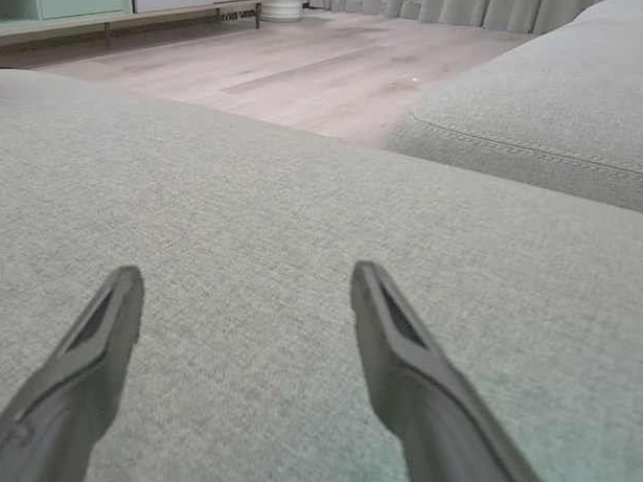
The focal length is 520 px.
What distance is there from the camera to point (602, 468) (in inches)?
4.32

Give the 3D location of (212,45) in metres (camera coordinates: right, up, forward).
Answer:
(-0.543, 0.981, 2.523)

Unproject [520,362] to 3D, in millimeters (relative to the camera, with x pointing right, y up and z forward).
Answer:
(48, -30, 135)

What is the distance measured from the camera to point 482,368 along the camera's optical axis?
0.429ft

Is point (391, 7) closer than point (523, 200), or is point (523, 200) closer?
point (523, 200)

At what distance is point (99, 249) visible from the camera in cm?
16.2

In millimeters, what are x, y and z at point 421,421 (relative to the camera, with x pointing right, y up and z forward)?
(14, -26, 77)

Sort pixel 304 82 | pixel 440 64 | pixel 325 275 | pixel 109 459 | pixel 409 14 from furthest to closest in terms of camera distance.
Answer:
1. pixel 409 14
2. pixel 440 64
3. pixel 304 82
4. pixel 325 275
5. pixel 109 459

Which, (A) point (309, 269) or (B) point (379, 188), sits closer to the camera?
(A) point (309, 269)

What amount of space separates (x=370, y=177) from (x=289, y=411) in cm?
15.2

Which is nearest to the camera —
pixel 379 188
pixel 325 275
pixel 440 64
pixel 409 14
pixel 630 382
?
pixel 630 382

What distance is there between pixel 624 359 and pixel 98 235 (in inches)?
6.20

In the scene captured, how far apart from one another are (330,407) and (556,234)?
0.13 metres

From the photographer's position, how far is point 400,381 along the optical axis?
0.08 metres

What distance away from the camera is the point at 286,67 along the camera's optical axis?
2174 mm

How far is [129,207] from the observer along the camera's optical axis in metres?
0.19

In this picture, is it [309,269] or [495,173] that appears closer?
[309,269]

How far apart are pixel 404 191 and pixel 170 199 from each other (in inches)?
3.93

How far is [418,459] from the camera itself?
0.08 meters

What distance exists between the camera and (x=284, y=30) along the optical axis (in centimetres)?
302.6

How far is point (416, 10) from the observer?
364.8cm

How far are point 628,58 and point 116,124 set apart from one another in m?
0.59

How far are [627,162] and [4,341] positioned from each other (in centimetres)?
44.3
